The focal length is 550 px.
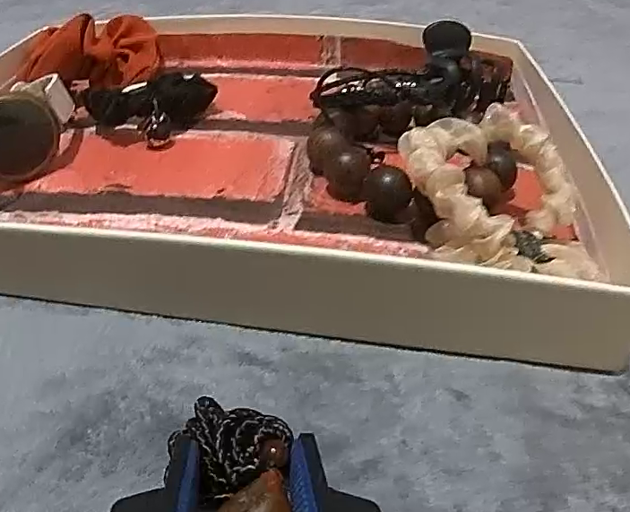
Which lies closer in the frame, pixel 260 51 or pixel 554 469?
pixel 554 469

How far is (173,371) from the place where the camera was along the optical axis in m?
0.154

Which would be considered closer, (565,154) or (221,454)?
(221,454)

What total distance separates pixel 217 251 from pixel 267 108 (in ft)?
0.536

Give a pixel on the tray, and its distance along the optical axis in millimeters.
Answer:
(220,284), 158 millimeters

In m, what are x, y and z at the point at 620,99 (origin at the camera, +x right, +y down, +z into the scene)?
(0.226, -0.118, 0.352)

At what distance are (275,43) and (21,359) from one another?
0.263 metres

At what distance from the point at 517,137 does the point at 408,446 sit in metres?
0.121

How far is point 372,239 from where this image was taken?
20.6 centimetres

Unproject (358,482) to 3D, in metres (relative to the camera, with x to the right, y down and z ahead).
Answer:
(0.012, 0.056, 0.130)

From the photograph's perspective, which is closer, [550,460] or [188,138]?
[550,460]

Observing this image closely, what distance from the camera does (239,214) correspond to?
215 millimetres

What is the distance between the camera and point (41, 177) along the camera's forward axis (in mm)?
240

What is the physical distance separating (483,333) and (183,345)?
0.089 m

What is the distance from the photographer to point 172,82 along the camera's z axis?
282 millimetres

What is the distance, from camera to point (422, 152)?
0.187m

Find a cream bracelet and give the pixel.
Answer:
(489, 195)

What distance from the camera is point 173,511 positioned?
3.20 inches

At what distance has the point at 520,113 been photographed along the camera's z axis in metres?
0.308
